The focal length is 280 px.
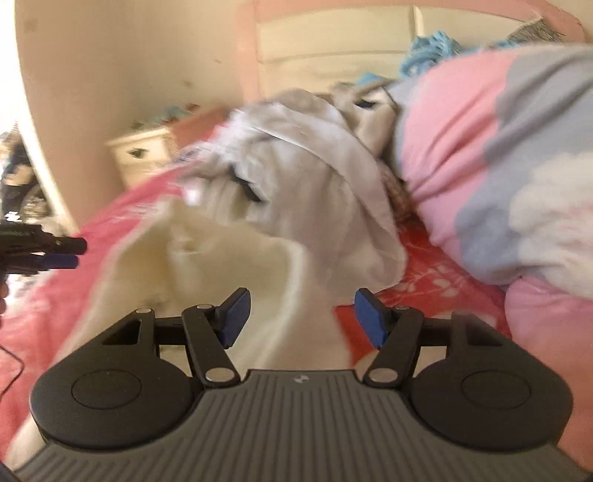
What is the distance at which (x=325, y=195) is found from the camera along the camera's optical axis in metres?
0.285

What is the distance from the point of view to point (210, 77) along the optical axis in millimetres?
1088

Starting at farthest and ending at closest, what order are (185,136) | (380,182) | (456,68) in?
1. (185,136)
2. (380,182)
3. (456,68)

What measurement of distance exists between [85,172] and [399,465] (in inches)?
63.46

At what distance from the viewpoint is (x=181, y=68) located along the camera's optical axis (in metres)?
1.102

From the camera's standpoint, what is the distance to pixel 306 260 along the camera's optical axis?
0.758 feet

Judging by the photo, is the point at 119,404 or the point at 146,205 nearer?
the point at 119,404

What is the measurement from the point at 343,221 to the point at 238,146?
18.0 centimetres

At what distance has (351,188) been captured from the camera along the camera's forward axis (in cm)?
28.6

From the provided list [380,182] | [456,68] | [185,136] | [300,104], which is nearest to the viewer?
[456,68]

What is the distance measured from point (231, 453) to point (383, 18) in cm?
107.0

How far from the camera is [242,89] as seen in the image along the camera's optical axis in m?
1.025

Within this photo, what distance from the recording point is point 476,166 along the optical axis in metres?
0.202

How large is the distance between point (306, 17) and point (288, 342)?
107.3cm

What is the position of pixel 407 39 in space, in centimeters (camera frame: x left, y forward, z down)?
(-35.6, 69.3, -68.5)

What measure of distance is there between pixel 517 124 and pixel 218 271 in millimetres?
284

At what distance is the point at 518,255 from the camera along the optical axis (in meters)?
0.167

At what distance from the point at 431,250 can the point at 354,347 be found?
14.8 cm

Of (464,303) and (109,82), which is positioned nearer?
(464,303)

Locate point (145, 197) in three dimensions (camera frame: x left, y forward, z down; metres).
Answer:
(0.362, 0.557, -0.104)

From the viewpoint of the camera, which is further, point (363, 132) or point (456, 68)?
point (363, 132)

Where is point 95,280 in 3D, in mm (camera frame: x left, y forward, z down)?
(317, 332, 59)

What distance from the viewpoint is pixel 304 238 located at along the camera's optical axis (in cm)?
27.0
